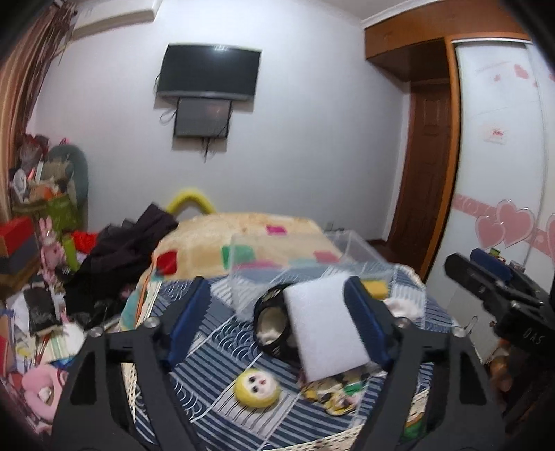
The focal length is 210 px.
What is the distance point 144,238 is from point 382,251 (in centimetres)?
229.6

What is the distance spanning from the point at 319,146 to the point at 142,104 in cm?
148.5

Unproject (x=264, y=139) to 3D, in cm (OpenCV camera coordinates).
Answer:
(-10.9, -65.8, 155.7)

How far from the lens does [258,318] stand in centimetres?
26.6

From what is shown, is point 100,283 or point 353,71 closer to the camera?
point 100,283

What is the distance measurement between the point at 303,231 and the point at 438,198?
5.254ft

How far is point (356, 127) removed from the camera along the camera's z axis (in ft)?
5.858

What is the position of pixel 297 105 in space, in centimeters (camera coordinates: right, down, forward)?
(15.3, -96.8, 153.8)

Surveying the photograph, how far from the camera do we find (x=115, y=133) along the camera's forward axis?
1.129 metres

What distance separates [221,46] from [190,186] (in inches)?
43.57

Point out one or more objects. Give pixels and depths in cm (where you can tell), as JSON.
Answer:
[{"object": "blue patterned cloth", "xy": [215, 350], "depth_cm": 24.1}, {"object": "black padded ring", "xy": [272, 323]}, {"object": "clear plastic bin", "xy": [298, 267]}, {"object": "beige blanket", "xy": [202, 237], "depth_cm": 67.3}, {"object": "white foam block", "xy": [323, 328], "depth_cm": 20.3}]

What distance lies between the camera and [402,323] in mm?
70

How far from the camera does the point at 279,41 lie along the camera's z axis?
4.175ft

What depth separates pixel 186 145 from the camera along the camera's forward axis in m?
1.376

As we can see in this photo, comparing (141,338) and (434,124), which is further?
(434,124)

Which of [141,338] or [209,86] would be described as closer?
[141,338]

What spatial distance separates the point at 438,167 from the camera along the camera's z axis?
159.4 centimetres

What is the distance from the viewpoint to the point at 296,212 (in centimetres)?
187.8
